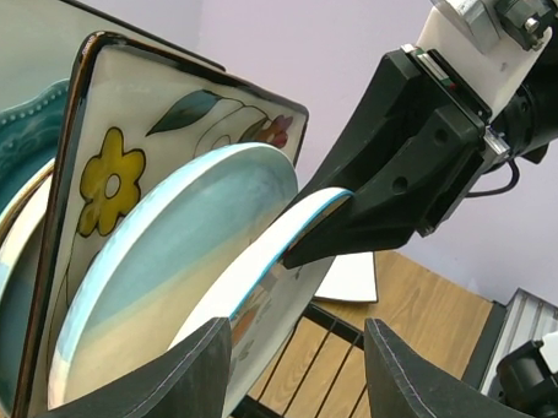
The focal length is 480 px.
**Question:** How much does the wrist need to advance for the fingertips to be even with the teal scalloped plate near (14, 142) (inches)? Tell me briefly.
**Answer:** About 4.4 in, forward only.

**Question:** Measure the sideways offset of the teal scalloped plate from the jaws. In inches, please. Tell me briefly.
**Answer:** 5.4 in to the left.

